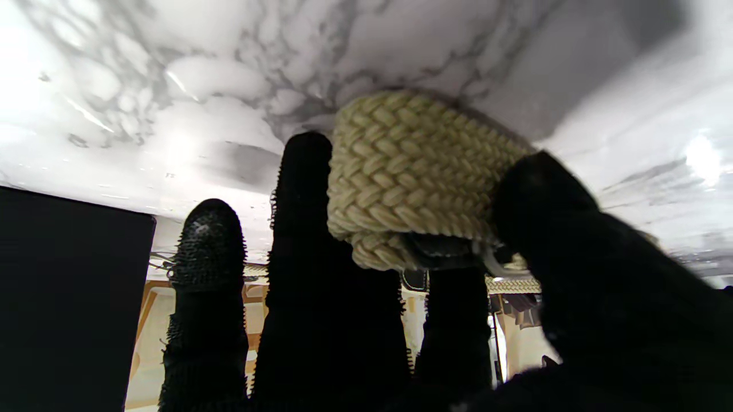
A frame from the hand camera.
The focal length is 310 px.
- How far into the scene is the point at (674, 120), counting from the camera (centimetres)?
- About 9.1 cm.
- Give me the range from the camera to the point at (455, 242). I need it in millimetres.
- 78 mm or so.
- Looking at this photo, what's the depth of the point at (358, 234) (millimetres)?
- The point at (358, 234) sits about 74 mm away.
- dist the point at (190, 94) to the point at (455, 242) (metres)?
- approx 0.075 m
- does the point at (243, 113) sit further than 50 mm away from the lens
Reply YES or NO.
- YES.
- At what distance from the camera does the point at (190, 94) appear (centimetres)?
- The camera is 7.7 cm from the point at (190, 94).
